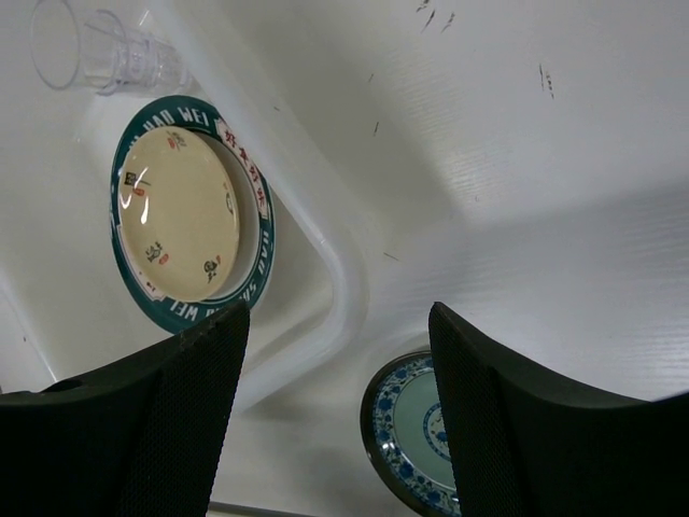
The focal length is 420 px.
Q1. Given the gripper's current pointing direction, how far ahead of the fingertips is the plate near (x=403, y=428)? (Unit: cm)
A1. 3.5

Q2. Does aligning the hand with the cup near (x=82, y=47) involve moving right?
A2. No

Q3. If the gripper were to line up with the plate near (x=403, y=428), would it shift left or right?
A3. right

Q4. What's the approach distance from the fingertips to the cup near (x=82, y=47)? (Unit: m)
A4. 0.217

